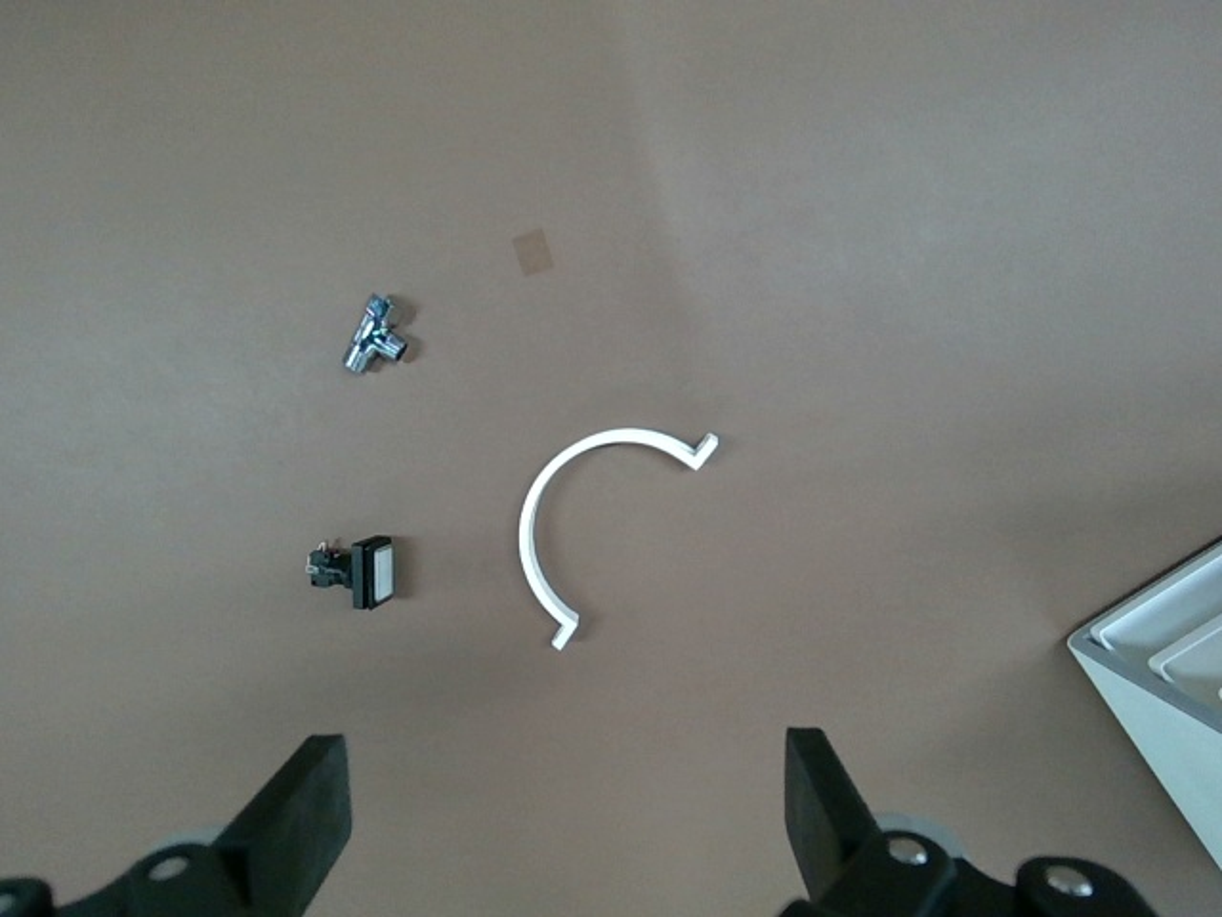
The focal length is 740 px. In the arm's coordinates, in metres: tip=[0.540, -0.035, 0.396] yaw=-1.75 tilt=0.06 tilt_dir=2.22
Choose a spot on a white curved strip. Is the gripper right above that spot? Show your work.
White curved strip: pixel (694, 457)
Where the gripper would land: (625, 478)
Error right in the image ≈ 0.051 m
Error up in the image ≈ 0.018 m
Image right, in the arm's axes = (cos(yaw), sin(yaw)) = (cos(-1.75), sin(-1.75)) = (-0.178, -0.984)
Image up, in the arm's axes = (-sin(yaw), cos(yaw)) = (0.984, -0.178)
Move = error right × image right + error up × image up = 0.051 × (-0.178, -0.984) + 0.018 × (0.984, -0.178) = (0.009, -0.053) m
Goal = tip + move = (0.540, -0.035) + (0.009, -0.053) = (0.549, -0.088) m
Distance to move = √(0.009² + (-0.053)²) = 0.054 m
Lined up (within 0.02 m)? 0.054 ≥ 0.02, so no
